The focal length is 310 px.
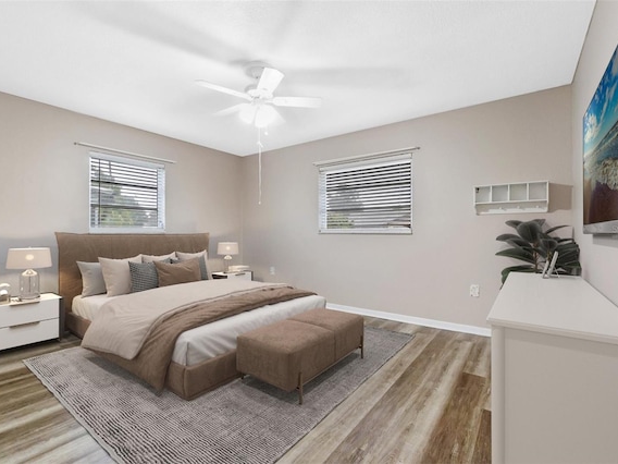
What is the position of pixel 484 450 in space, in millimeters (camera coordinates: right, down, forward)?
(949, 1181, 1696)

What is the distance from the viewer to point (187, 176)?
500 centimetres

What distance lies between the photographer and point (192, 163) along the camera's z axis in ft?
16.6

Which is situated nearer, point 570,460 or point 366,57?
point 570,460

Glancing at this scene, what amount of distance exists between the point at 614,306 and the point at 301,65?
8.68 feet

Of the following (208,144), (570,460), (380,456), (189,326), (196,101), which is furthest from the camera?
(208,144)

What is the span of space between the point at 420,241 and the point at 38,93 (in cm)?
463

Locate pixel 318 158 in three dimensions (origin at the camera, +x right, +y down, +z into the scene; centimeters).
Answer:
(14, -117, 495)

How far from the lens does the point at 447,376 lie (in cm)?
258

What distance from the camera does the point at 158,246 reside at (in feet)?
14.5

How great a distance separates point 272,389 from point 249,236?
3791 millimetres

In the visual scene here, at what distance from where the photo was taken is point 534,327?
1.14m

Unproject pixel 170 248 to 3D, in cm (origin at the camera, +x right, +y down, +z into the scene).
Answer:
(-206, 25, 455)

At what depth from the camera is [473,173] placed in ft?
11.9

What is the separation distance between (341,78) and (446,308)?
2.87 m

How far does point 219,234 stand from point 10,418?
12.4 ft

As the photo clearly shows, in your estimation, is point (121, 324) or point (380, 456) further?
point (121, 324)

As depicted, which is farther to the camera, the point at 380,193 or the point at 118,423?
the point at 380,193

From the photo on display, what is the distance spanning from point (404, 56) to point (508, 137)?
1662mm

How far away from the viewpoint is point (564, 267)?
259 centimetres

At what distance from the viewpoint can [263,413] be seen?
2.01 metres

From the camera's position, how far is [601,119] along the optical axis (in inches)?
65.1

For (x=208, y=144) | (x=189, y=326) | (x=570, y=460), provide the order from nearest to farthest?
1. (x=570, y=460)
2. (x=189, y=326)
3. (x=208, y=144)
